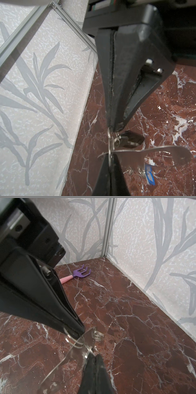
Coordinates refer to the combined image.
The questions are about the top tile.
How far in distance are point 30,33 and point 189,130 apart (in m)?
0.698

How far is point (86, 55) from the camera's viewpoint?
2.487ft

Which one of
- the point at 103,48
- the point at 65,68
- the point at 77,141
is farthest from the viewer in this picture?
the point at 65,68

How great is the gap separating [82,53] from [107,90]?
0.705 metres

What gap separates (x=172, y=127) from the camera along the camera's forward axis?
0.955 feet

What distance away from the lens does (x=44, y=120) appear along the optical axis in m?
0.518

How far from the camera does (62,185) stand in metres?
0.495

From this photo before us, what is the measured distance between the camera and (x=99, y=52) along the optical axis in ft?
0.290

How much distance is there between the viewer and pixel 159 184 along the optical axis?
0.856 ft

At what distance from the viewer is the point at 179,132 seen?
0.906 feet

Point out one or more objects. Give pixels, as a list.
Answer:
- keyring [158,153]

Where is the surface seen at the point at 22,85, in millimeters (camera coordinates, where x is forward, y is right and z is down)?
(484, -299, -47)

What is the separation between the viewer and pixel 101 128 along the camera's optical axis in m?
0.480

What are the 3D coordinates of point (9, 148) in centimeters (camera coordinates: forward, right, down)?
(42.6, -30.6, 16.4)

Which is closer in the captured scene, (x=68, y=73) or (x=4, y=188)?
(x=4, y=188)

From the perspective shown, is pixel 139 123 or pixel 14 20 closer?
pixel 139 123

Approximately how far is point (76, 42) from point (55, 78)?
28.2cm
